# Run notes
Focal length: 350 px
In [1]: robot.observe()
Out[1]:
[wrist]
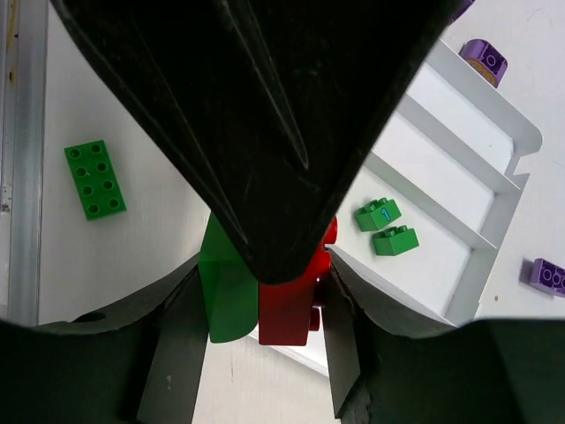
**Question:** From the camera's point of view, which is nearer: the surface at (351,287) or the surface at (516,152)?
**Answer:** The surface at (351,287)

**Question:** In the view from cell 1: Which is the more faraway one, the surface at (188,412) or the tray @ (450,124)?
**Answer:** The tray @ (450,124)

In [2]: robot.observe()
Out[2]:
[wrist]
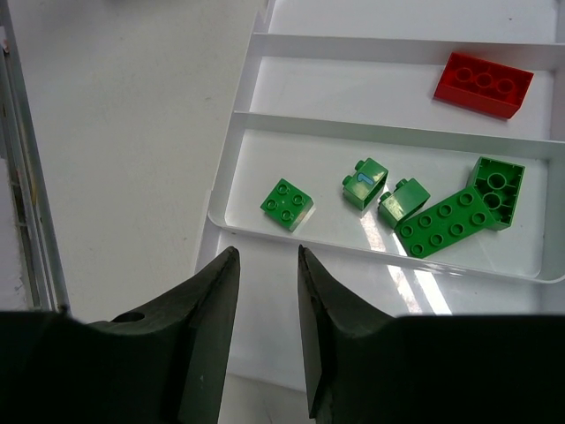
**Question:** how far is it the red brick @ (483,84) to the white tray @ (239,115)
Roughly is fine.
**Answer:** 208 mm

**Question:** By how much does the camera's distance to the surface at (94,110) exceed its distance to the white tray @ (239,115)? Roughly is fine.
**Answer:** 69 mm

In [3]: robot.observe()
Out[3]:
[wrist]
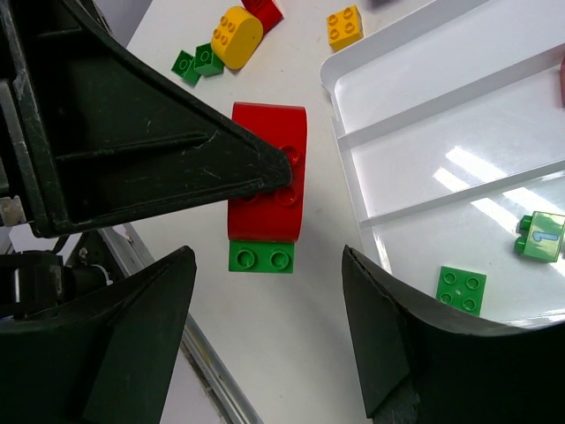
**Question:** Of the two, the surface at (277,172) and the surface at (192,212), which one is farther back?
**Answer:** The surface at (192,212)

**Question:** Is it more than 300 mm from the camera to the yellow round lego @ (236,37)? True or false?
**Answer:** True

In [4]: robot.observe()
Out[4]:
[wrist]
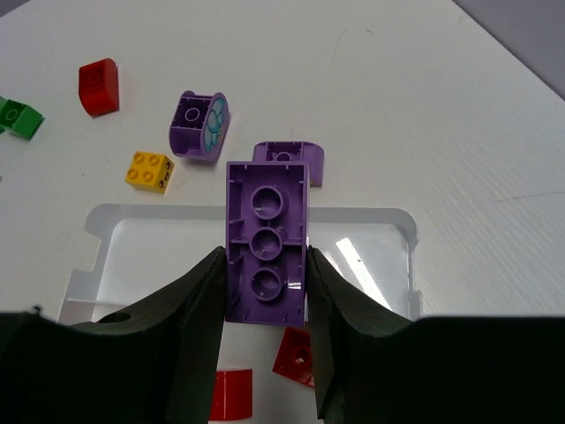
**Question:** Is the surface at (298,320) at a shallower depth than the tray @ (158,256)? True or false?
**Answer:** True

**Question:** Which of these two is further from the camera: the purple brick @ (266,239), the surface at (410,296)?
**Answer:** The surface at (410,296)

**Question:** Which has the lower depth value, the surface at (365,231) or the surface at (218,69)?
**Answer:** The surface at (365,231)

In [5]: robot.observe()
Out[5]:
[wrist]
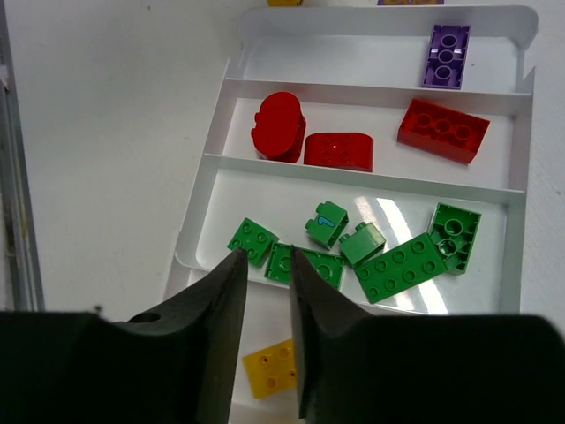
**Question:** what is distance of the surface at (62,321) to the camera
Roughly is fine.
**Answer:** 33 mm

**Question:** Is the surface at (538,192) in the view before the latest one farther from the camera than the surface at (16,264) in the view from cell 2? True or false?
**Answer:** False

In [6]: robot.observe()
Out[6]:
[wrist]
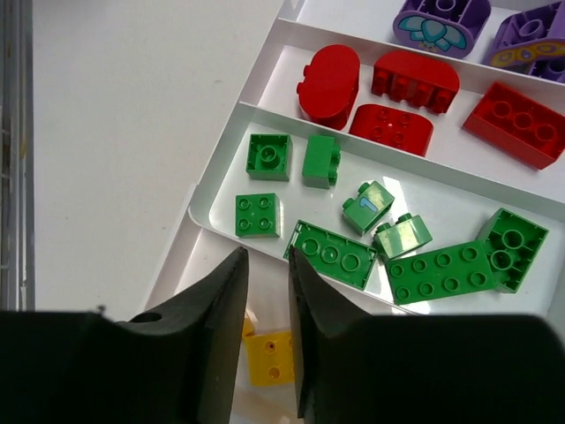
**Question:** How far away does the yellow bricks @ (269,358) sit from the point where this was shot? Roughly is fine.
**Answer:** 225 mm

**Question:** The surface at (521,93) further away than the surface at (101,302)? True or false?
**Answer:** False

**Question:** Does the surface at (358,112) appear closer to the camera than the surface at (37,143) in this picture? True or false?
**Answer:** True

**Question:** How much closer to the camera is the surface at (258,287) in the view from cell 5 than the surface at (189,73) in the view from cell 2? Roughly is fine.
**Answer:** 54 mm

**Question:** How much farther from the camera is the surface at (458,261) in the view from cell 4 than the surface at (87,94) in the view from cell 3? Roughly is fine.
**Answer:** 140 mm

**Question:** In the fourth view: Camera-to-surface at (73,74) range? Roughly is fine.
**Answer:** 398 mm

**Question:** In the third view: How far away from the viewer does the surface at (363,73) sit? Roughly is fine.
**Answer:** 345 mm

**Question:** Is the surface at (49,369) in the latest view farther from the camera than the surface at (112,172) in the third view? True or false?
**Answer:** False

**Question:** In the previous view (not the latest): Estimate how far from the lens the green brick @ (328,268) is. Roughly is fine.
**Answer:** 285 mm

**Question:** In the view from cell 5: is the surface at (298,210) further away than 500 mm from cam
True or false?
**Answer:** False

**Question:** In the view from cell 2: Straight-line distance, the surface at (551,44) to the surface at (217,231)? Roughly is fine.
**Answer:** 306 mm

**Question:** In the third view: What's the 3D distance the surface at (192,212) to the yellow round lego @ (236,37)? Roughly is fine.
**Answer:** 216 mm

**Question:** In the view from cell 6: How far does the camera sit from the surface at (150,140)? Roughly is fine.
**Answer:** 324 mm

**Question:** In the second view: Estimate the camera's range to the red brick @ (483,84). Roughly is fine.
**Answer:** 282 mm

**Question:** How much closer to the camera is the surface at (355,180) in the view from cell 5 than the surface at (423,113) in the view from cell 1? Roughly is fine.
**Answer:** 75 mm

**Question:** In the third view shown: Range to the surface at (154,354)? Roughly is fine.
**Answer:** 104 mm

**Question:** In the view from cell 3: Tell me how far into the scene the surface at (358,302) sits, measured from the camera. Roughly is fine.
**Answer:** 121 mm

